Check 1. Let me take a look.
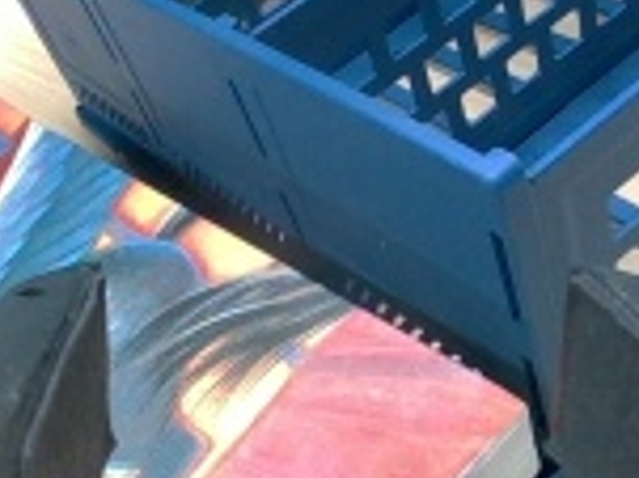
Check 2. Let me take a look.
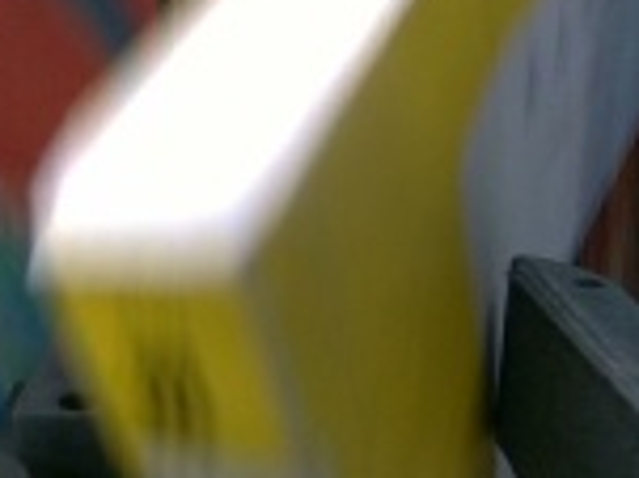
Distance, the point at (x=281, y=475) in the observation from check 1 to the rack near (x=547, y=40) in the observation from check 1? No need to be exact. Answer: approximately 173 millimetres
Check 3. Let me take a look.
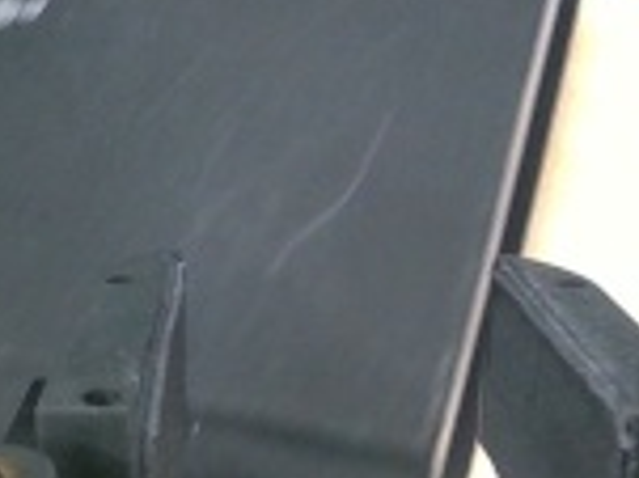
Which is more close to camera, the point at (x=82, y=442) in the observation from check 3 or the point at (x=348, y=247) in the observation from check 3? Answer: the point at (x=82, y=442) in the observation from check 3
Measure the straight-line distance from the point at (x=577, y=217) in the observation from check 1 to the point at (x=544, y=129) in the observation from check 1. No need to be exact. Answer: approximately 115 millimetres
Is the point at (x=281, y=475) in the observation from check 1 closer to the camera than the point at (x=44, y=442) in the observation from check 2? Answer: no
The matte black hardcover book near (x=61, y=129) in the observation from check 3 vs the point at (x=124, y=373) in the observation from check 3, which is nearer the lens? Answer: the point at (x=124, y=373) in the observation from check 3
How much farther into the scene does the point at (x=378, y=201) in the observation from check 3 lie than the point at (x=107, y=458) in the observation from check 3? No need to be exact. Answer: approximately 66 millimetres
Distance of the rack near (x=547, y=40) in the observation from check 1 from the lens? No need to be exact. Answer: approximately 273 millimetres
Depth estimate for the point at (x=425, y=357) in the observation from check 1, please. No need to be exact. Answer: approximately 156 millimetres
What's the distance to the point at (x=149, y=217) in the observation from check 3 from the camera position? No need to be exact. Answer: approximately 139 millimetres
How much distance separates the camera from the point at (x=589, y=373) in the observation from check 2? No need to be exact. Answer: approximately 81 millimetres
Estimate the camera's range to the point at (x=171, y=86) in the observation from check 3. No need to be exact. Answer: approximately 154 millimetres
